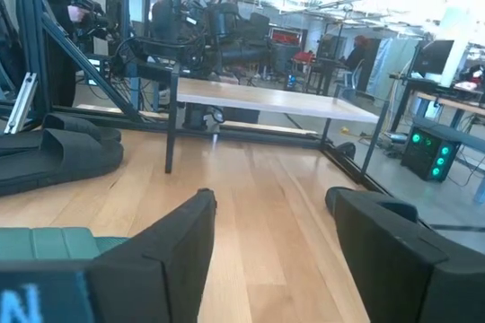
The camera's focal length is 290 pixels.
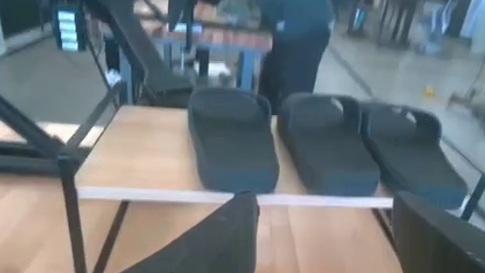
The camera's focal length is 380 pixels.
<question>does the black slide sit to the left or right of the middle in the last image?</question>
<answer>right</answer>
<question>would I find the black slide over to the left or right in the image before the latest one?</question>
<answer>left</answer>
